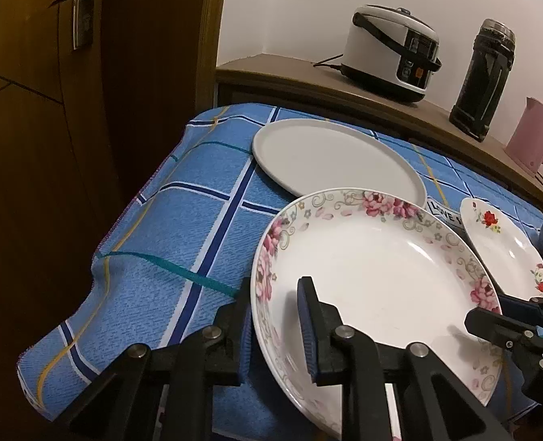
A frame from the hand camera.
Who's farther from the camera here, the spot at (89, 354) or the spot at (83, 182)?
1: the spot at (89, 354) 2: the spot at (83, 182)
Answer: 2
Can you tell me whether the spot at (402, 132) or the spot at (176, 88) is closer to the camera?
1: the spot at (402, 132) 2: the spot at (176, 88)
Answer: 2
Checking: how far is the spot at (133, 130) from my camera right now?
1: 18.6 cm 2: 39.9 cm
Answer: 2
Tell me if the spot at (451, 154) is beyond 20 cm from the camera.
1: No 2: Yes
Answer: 2
